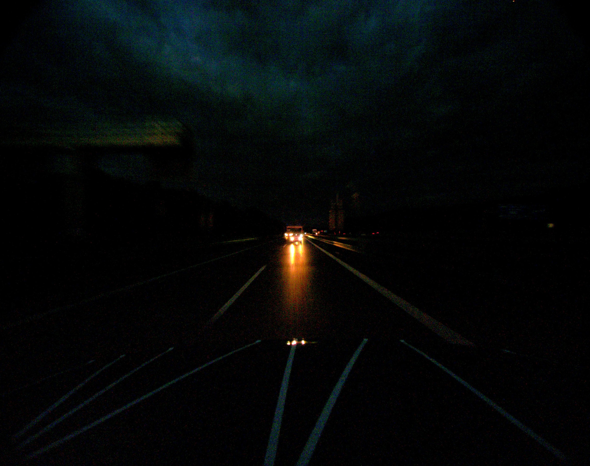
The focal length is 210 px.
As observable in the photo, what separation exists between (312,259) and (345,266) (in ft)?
9.72

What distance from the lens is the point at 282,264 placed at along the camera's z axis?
10.9 metres

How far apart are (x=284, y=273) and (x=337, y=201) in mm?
17778

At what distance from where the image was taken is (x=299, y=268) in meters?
9.41

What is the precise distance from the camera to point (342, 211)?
24.9m

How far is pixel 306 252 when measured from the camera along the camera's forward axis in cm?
1675

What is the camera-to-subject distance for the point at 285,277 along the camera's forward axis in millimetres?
7762

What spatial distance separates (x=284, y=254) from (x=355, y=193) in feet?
22.5

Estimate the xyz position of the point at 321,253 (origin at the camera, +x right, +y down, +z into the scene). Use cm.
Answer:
(197, 138, 1586)

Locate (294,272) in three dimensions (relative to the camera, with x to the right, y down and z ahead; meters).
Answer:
(-0.06, 1.56, 8.65)

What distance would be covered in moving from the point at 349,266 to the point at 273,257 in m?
6.04

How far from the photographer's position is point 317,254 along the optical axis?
15.0 meters

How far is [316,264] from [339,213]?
50.5ft

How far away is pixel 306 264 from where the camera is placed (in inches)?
423

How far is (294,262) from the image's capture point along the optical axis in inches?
454

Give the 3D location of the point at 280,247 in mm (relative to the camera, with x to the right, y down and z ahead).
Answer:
(-1768, 1361, 22883)

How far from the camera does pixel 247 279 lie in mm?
7548

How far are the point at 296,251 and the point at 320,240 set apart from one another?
9914 millimetres
